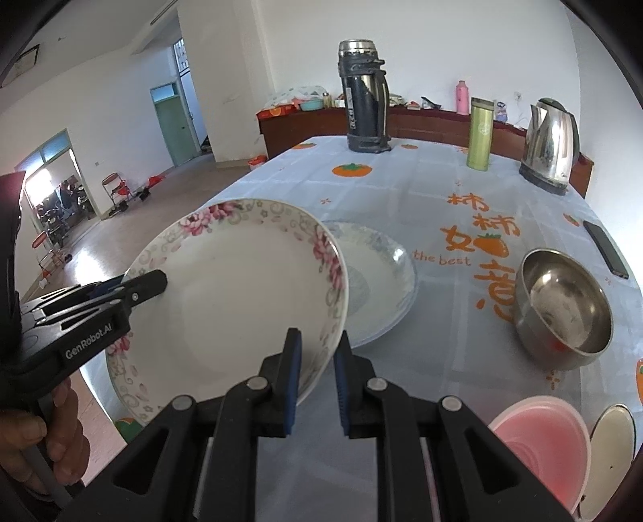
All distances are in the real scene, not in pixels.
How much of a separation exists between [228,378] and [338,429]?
0.09 m

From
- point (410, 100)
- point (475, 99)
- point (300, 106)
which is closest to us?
point (475, 99)

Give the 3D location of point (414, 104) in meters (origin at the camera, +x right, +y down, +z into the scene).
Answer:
(0.959, -1.646, 1.807)

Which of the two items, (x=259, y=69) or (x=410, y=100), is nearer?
(x=410, y=100)

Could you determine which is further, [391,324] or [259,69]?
[259,69]

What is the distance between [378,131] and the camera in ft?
1.82

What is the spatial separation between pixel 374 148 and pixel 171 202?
337.6 cm

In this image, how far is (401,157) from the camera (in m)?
0.55

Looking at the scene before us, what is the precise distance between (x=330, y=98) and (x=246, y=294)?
278.4cm

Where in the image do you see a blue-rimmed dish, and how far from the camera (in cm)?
(382, 281), 24.3 cm

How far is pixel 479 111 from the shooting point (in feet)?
1.23

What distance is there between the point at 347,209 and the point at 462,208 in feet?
0.64

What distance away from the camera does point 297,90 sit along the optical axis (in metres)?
2.21

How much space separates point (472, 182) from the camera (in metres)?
0.41

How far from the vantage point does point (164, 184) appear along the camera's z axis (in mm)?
4047

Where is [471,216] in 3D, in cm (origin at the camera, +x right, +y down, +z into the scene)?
(24.8, -9.3, 32.4)

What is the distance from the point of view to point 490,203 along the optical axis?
347 millimetres

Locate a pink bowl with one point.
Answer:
(543,454)

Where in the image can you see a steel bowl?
(563, 305)

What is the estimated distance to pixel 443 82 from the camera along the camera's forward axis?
158.4 centimetres
